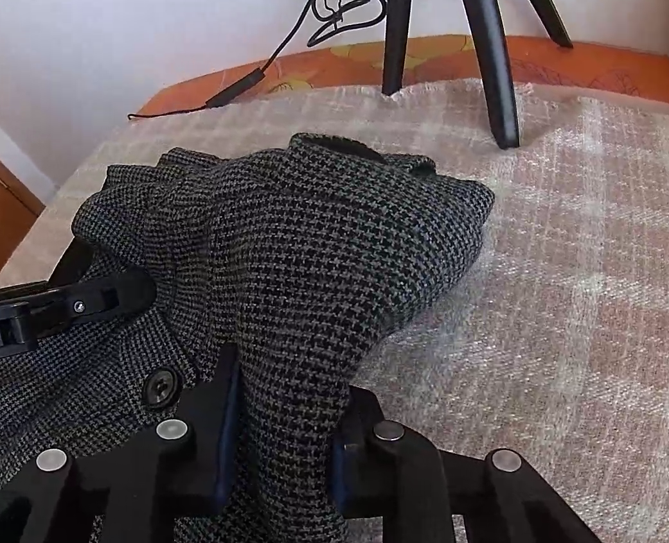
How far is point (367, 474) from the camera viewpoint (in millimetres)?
69

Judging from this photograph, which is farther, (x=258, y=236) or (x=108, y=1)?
(x=108, y=1)

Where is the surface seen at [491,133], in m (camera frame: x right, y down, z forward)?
(0.076, -0.063, 0.170)

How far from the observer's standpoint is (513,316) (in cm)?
12.2

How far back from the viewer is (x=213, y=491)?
0.060 m

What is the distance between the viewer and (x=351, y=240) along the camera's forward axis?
9.1 centimetres

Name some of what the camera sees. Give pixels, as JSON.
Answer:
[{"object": "round black button", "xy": [160, 384]}]

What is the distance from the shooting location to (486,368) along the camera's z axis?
115mm

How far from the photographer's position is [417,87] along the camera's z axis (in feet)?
0.687

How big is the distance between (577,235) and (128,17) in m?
0.501

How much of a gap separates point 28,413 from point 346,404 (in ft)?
0.438

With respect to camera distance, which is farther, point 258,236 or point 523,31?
point 523,31

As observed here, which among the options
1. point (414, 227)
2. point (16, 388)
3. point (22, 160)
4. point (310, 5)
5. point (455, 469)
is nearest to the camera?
point (455, 469)

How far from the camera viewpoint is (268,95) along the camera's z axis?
0.915 feet

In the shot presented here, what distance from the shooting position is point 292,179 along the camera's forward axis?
0.102m

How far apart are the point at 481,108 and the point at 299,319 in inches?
6.09

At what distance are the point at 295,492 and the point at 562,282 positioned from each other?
0.106m

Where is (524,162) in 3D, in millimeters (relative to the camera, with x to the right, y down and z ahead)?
(84, -45, 154)
